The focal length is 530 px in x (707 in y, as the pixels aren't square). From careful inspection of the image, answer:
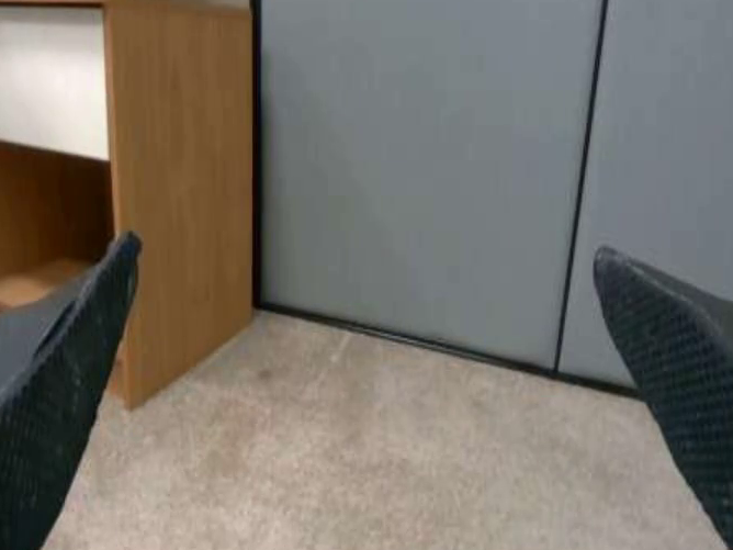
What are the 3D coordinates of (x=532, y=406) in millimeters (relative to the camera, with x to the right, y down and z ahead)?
(259, 156, 861)

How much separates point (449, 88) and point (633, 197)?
310 millimetres

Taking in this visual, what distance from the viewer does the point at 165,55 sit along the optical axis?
0.727 m

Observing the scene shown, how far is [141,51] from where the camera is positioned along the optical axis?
0.686m

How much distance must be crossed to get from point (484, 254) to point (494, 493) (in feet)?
1.128

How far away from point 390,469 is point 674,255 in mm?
509

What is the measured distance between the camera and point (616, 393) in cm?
91.9

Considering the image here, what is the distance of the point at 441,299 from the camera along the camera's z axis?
38.17 inches

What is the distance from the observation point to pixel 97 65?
0.654 metres

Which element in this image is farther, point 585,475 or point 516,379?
point 516,379

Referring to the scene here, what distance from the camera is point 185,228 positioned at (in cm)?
81.4

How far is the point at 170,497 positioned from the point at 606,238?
71.8 centimetres

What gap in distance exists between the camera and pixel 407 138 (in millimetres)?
929

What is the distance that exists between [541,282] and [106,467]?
693 mm

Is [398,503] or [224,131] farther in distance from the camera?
[224,131]

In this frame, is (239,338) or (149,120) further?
(239,338)

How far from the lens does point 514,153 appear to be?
2.902 ft

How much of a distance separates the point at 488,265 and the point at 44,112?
27.86 inches

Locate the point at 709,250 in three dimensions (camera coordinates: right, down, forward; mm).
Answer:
(510, -27, 832)

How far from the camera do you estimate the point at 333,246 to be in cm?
101.0

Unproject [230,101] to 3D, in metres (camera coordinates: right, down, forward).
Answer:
(-0.227, -0.215, 0.876)
